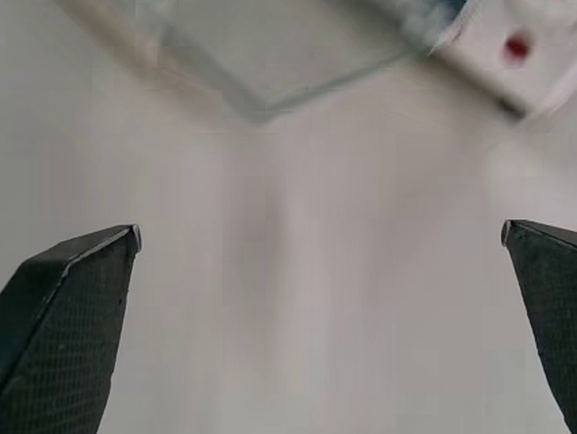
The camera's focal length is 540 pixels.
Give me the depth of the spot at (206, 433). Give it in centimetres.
15.0 cm
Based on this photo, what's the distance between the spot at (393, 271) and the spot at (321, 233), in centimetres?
3.1 cm
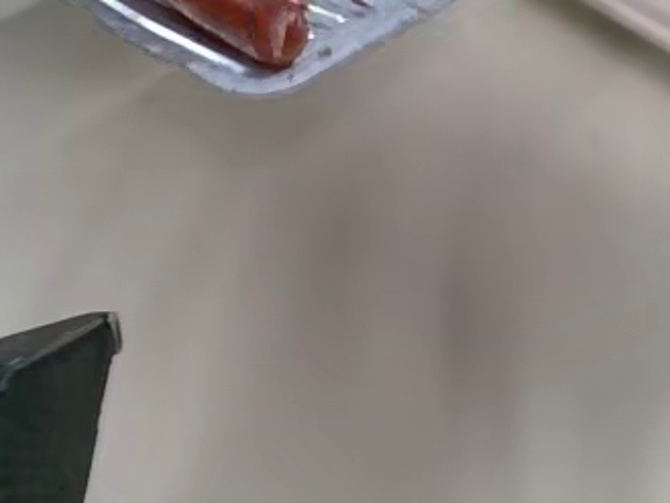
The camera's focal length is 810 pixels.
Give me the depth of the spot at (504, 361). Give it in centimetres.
23.3 cm
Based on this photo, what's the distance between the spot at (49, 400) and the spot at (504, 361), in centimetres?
17.2 cm
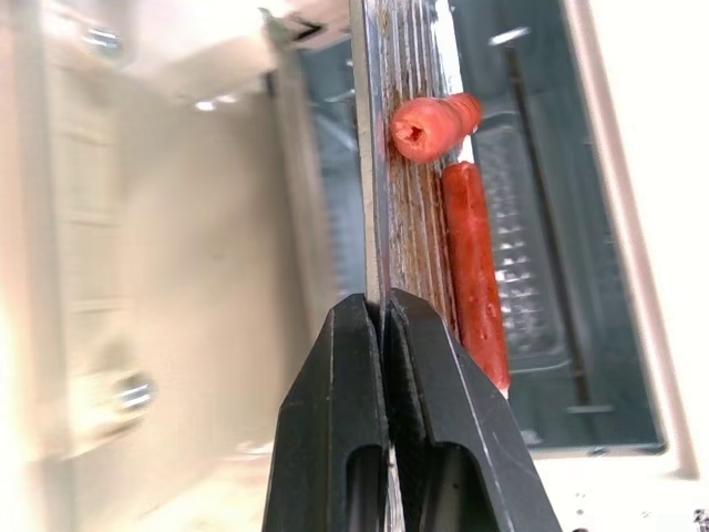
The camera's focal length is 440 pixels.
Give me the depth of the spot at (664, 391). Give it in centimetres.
19.8 cm
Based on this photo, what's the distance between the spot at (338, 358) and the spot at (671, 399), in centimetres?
20.1 cm
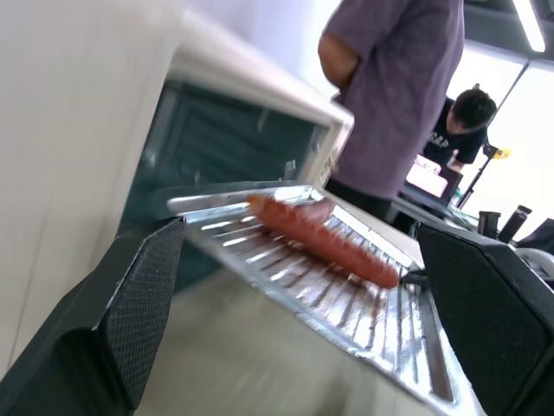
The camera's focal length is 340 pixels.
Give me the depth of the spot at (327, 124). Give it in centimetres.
38.2 cm
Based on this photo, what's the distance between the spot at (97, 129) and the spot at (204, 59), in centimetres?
4.7 cm
